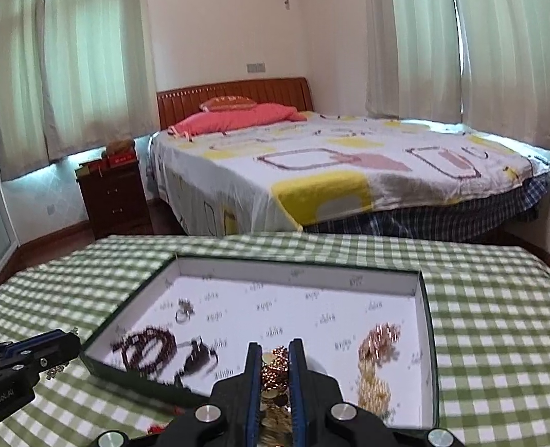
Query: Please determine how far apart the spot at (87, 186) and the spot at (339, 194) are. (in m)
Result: Best guess: 1.92 meters.
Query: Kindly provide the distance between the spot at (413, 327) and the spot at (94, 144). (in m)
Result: About 2.49 meters.
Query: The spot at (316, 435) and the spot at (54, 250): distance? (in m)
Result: I'd say 2.56 meters.
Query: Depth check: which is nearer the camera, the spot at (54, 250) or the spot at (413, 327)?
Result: The spot at (413, 327) is closest.
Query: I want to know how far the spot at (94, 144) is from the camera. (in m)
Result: The spot at (94, 144) sits about 2.10 meters away.
